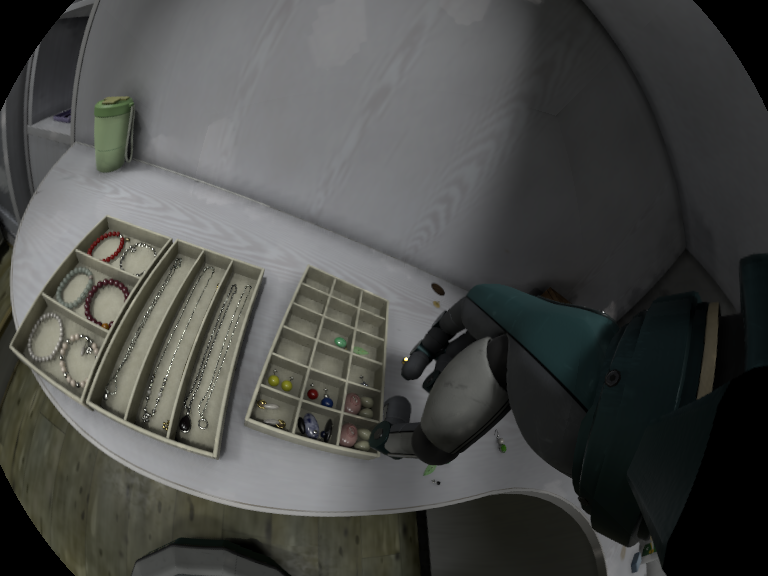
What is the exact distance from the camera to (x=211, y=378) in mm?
182

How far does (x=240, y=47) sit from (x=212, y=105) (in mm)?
103

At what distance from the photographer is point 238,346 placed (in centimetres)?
19.9

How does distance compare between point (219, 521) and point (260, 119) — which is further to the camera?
point (219, 521)

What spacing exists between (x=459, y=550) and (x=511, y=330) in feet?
3.313

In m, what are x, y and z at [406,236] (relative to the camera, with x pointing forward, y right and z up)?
(0.460, 0.041, 0.095)

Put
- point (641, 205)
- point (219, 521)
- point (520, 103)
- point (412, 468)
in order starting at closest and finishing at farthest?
1. point (412, 468)
2. point (520, 103)
3. point (641, 205)
4. point (219, 521)

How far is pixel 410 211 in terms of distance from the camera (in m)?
0.425

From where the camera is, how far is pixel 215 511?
45.9cm

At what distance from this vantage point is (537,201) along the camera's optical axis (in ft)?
1.339

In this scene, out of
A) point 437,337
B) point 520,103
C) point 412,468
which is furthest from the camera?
point 520,103

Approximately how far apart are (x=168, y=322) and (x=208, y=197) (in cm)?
25.3

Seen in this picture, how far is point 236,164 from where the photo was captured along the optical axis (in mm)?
340

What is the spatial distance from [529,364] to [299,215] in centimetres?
43.2

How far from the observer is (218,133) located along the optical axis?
29.7cm

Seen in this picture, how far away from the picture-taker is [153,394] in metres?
0.139

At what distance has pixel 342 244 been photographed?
0.434m

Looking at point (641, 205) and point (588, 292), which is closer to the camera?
point (641, 205)

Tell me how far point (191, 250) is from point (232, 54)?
0.301m

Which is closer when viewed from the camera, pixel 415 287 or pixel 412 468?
pixel 412 468

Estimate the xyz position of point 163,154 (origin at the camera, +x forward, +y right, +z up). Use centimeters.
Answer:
(29.5, -40.3, 24.4)

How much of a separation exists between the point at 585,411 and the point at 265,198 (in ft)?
1.534

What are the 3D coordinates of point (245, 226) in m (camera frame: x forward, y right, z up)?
(0.338, -0.209, 0.093)
